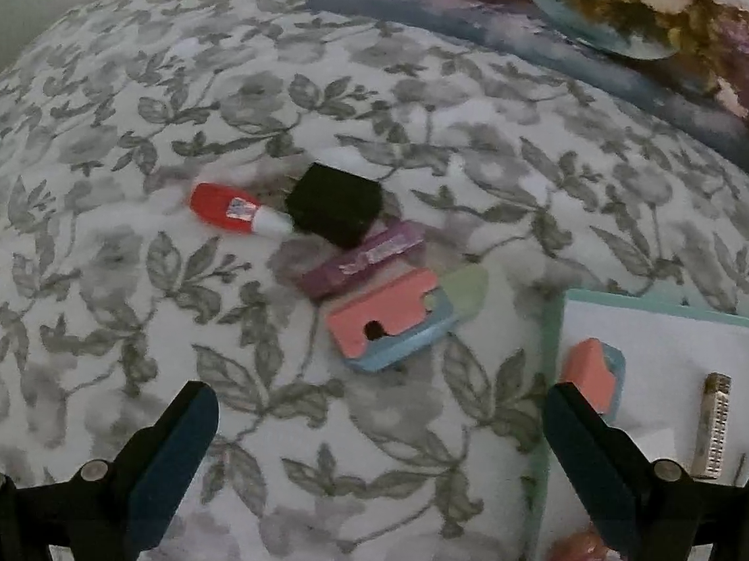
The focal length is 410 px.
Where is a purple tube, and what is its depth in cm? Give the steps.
Position in the image: (359, 264)
Edges: (305, 293), (423, 227)
Size in pixels = √((423 − 305)² + (293 − 227)²) = 135 px
Actual size ≈ 8.9 cm
Distance from the camera = focal length × actual size ÷ size in pixels = 410 × 8.9 ÷ 135 = 27.0 cm
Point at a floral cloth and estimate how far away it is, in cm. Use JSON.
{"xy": [347, 528], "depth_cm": 19.2}
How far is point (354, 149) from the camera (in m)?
0.285
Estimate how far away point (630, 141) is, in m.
0.326
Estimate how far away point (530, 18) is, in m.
0.328
